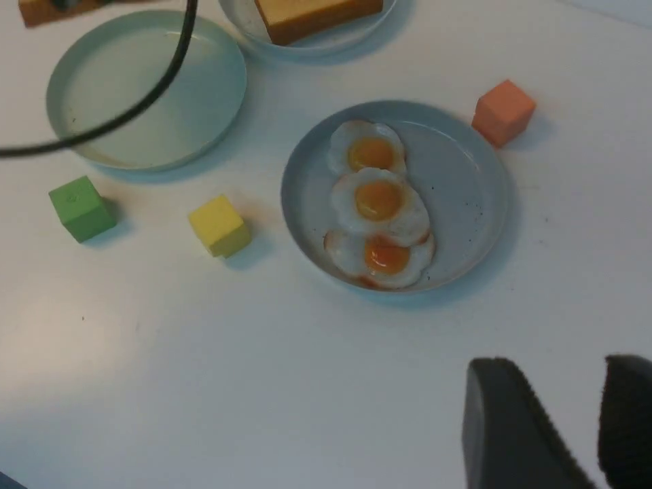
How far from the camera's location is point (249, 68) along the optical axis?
1.995 ft

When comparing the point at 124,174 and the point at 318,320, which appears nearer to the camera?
the point at 318,320

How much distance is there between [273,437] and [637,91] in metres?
0.446

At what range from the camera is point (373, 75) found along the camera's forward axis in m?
0.597

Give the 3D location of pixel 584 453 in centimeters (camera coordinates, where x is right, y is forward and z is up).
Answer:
(17.9, 43.1, -14.5)

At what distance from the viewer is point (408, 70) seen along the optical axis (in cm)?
59.7

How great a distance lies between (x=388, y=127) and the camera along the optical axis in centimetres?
55.5

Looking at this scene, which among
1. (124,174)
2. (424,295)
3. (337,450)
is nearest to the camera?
(337,450)

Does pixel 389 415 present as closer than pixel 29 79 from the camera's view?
Yes

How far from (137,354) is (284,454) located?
14.0cm

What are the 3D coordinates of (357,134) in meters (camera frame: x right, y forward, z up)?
(0.028, 0.547, 0.098)

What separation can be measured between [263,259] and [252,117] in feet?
0.490

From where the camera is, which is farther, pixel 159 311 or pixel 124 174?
pixel 124 174

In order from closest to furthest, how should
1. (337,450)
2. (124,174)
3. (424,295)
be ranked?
(337,450) < (424,295) < (124,174)

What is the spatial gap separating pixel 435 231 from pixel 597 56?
0.823ft

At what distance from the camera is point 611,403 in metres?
0.112

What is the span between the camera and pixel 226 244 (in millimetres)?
493

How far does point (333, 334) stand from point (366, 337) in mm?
26

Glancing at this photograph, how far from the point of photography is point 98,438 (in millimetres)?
451

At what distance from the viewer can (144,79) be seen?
60.1 centimetres

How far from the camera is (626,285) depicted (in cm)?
48.8

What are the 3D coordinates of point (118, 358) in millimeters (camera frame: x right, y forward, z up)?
(-162, 478, -90)

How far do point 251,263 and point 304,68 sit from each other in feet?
0.704
